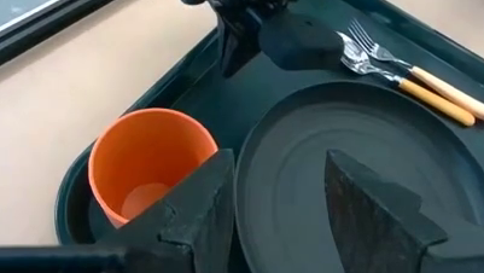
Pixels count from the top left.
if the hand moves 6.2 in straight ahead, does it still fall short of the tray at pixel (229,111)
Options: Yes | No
Yes
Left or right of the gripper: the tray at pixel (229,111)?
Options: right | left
left
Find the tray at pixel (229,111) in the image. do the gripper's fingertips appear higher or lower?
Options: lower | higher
lower
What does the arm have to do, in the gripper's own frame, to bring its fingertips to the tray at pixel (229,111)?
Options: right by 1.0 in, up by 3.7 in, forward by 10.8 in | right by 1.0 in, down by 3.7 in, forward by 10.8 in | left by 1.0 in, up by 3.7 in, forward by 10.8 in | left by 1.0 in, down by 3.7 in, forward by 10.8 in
left by 1.0 in, down by 3.7 in, forward by 10.8 in
